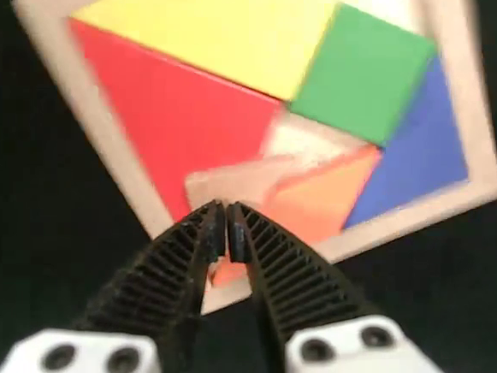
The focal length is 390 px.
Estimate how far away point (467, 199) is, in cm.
13.8
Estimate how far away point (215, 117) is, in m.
0.124
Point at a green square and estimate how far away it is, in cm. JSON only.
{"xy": [368, 67], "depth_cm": 12.2}
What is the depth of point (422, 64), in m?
0.123
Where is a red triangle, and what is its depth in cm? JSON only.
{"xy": [189, 121], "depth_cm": 12.4}
